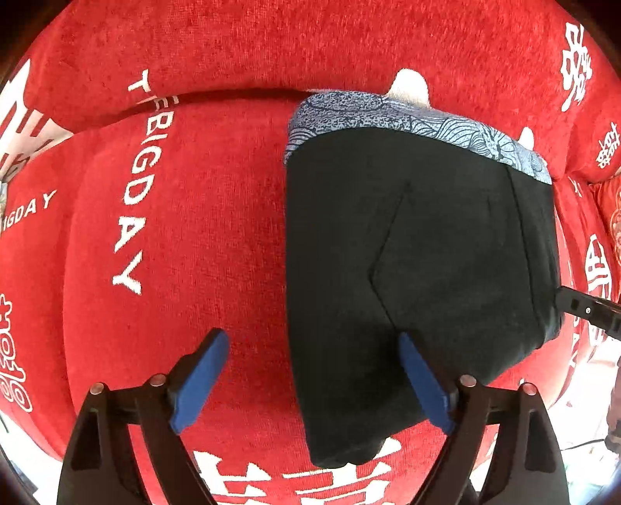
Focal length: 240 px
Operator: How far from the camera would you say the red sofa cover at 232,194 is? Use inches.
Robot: 7 inches
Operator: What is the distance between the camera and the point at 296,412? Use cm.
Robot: 14 centimetres
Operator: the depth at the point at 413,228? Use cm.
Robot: 11 centimetres
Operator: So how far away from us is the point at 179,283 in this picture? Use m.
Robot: 0.15 metres
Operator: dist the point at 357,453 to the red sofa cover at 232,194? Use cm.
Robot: 19 centimetres
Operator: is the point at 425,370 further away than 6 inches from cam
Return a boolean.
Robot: false
